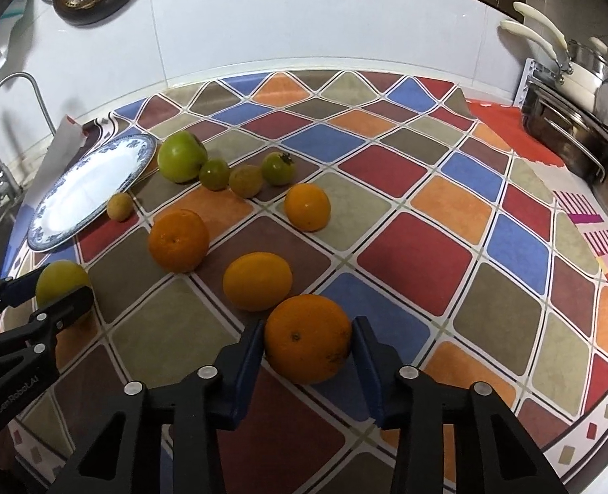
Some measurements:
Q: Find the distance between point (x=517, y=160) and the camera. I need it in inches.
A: Approx. 10.1 in.
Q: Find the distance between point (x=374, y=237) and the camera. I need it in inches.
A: Approx. 7.0 in.
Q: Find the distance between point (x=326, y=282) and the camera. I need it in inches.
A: Approx. 6.2 in.
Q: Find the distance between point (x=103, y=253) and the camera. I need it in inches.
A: Approx. 6.9 in.
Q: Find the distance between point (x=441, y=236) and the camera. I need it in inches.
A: Approx. 7.0 in.
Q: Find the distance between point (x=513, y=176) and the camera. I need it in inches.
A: Approx. 9.4 in.
